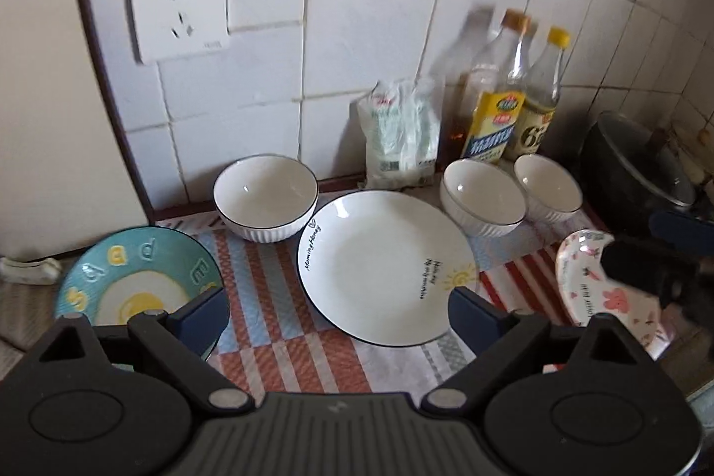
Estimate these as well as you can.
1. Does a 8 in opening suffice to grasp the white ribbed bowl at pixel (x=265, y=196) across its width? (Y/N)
Y
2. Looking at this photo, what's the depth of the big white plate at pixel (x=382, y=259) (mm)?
approximately 429 mm
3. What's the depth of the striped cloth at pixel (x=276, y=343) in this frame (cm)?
approximately 35.1 cm
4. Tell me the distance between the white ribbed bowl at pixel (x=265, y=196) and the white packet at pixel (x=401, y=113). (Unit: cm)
approximately 19.7 cm
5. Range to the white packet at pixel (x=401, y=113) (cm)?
approximately 45.3 cm
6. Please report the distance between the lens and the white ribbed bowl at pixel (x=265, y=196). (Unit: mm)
approximately 445 mm
